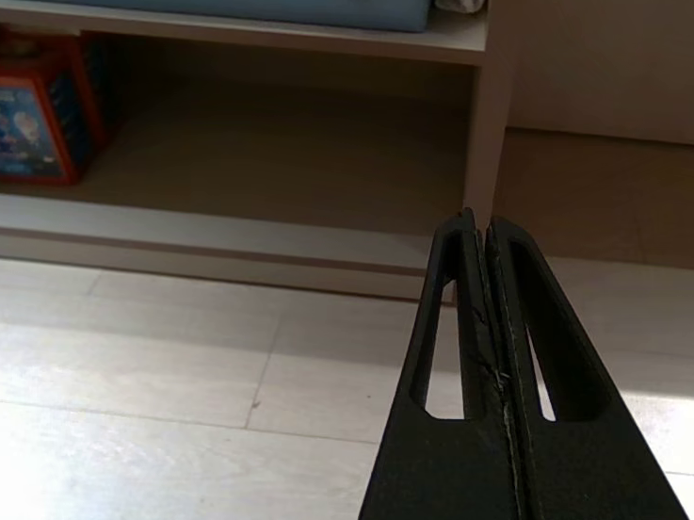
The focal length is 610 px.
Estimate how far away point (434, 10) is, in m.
0.736
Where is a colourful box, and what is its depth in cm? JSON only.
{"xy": [15, 93], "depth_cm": 88.8}
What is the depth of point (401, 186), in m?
1.041
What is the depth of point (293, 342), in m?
0.892
